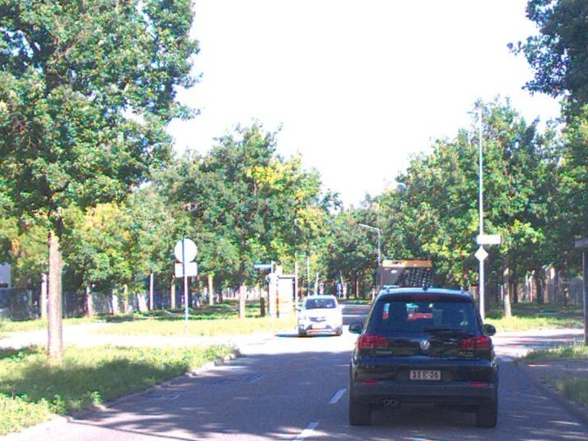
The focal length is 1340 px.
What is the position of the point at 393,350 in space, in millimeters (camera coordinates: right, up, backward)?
(1135, -1425, -15339)

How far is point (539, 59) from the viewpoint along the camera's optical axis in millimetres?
20943

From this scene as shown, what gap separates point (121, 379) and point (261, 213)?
141ft

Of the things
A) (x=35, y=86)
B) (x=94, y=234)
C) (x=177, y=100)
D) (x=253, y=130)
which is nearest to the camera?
(x=35, y=86)

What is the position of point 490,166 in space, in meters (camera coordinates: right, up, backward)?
(8.76, 2.31, -59.15)

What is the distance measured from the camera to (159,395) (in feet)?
76.1

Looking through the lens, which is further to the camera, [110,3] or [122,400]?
[110,3]

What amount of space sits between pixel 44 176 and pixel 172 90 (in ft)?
15.0

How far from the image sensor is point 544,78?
20.9 metres

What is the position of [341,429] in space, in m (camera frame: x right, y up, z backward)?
(0.57, -2.36, -15.84)

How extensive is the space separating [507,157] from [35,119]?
36308 mm

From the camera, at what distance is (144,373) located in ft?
88.1

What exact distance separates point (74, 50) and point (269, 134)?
4035cm

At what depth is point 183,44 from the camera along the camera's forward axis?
30267 mm

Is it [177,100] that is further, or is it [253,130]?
[253,130]

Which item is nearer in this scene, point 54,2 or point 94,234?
point 54,2

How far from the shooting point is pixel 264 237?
6719 cm

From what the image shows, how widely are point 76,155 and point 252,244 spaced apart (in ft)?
125

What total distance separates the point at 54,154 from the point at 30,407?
11283 mm

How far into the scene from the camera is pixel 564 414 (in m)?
17.9

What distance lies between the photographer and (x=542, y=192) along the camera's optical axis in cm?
5983

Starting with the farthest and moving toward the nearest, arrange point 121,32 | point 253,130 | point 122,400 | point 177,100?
point 253,130 > point 177,100 > point 121,32 > point 122,400

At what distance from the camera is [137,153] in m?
29.7
